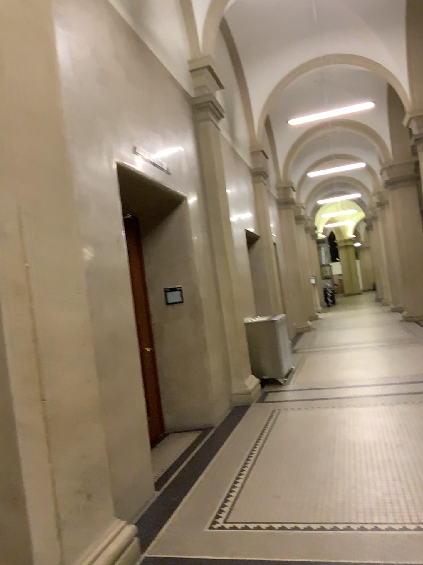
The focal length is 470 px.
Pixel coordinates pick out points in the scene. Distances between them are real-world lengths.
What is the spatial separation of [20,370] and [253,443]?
2.77 m

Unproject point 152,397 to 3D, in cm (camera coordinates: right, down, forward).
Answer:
(-56, 115, 445)

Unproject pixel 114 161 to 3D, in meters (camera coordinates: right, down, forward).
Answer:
(-0.79, -0.95, 3.86)

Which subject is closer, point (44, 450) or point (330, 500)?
point (44, 450)

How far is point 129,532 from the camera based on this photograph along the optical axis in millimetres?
2861

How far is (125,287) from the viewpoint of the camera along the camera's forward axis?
368cm

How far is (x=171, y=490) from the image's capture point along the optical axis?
3707 mm

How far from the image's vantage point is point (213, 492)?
3.57m

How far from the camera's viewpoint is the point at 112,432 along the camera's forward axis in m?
3.21

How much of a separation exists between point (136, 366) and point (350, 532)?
175 cm

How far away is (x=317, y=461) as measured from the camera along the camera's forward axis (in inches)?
152

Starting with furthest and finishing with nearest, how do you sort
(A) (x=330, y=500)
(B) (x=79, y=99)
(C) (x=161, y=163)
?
(C) (x=161, y=163), (B) (x=79, y=99), (A) (x=330, y=500)

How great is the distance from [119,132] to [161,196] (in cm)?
106

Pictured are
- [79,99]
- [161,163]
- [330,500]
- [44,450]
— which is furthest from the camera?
[161,163]

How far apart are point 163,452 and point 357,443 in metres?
1.77

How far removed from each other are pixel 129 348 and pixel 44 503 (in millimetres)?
1322

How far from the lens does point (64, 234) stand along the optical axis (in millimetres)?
2641

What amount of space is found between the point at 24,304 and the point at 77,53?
2.08 metres

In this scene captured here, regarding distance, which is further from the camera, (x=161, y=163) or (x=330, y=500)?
(x=161, y=163)

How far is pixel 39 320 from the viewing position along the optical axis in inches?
94.0

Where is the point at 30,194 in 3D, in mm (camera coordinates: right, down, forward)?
(-953, -435, 2482)

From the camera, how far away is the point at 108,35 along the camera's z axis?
402cm
